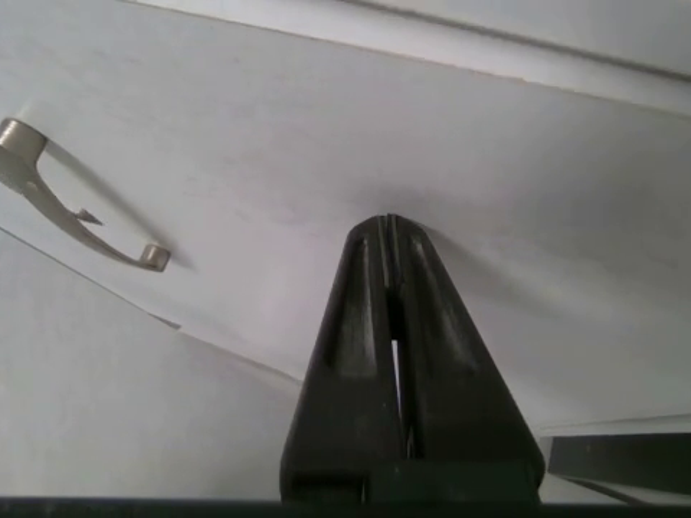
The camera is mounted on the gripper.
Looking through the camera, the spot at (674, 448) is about 465 millimeters away.
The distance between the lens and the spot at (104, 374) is 952 millimeters.
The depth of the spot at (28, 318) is 1000 millimeters.
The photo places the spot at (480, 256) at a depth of 136 millimeters.
